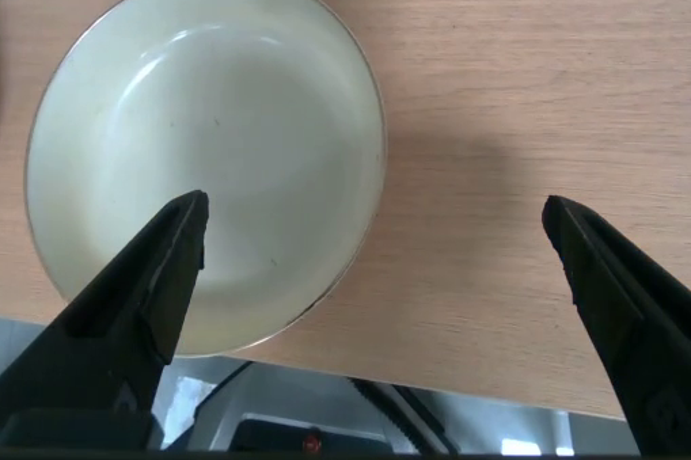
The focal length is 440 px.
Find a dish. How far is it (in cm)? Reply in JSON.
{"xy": [207, 178], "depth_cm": 18.1}
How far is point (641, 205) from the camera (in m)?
0.149
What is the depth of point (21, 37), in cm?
21.7
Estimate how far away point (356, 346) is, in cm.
15.7
